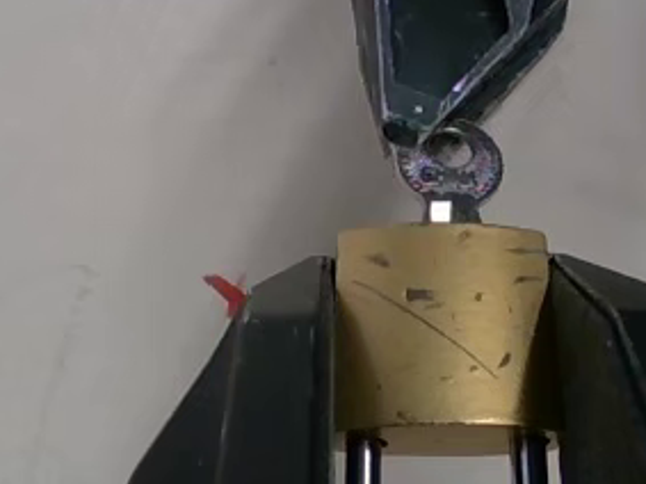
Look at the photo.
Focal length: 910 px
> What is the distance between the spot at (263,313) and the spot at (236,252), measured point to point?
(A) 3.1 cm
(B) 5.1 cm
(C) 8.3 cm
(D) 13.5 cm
D
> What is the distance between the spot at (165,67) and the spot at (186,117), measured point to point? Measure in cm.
1.9 cm
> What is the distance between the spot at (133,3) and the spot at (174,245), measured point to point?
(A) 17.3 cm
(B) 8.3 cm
B
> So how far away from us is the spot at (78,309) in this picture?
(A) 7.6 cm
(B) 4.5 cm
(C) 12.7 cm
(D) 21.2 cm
D
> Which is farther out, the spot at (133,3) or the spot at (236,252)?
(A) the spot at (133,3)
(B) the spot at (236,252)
A
